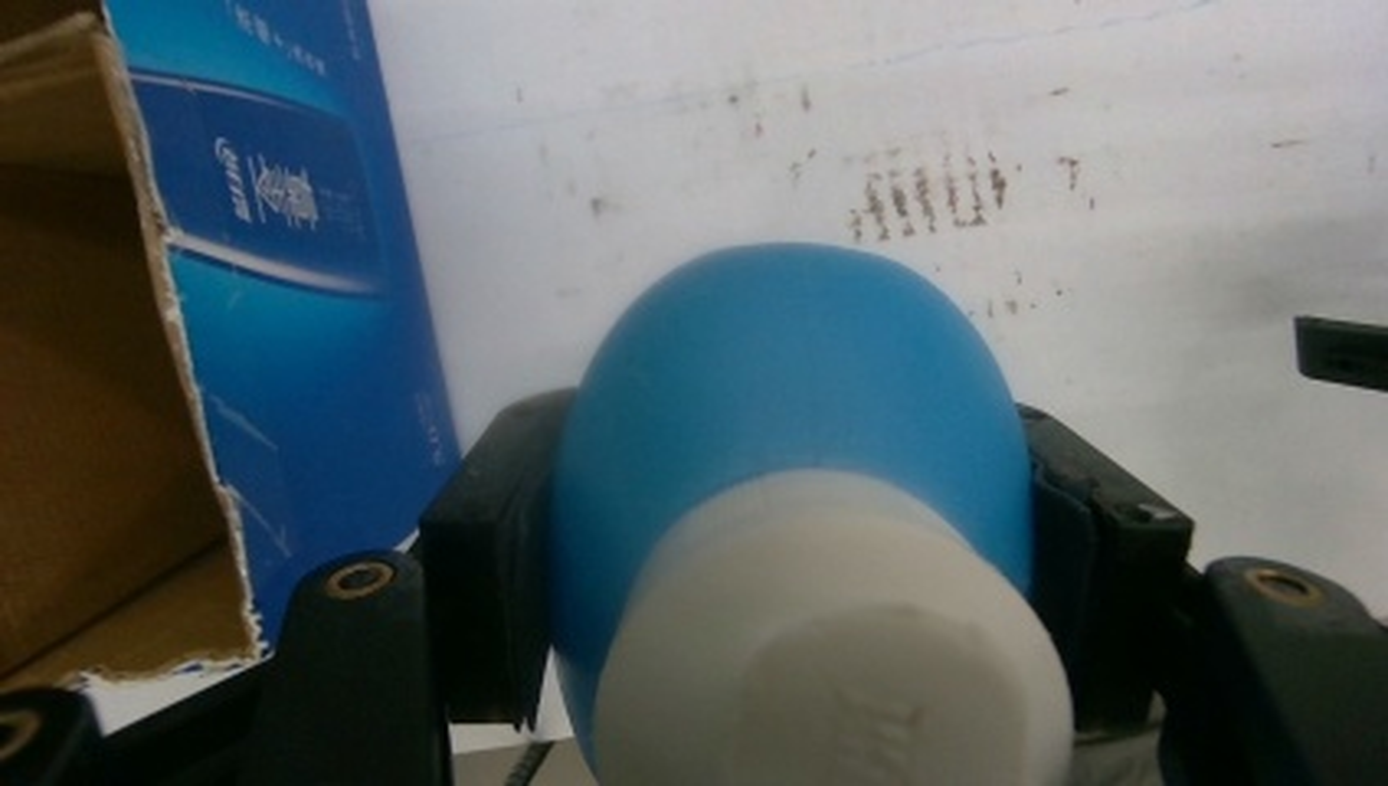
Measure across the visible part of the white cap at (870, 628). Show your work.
Real size: about 3.3 cm
Edge pixels: (623, 628), (1039, 628)
Size in the image = 1039 - 623 = 416 px
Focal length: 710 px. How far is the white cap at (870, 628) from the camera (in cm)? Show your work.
Depth = focal length * real size / size in the image = 710 * 3.3 / 416 = 5.6 cm
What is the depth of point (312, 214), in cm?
23.0
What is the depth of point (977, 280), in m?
0.33
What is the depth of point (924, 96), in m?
0.31
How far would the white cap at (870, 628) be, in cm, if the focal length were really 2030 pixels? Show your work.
Depth = focal length * real size / size in the image = 2030 * 3.3 / 416 = 16.1 cm
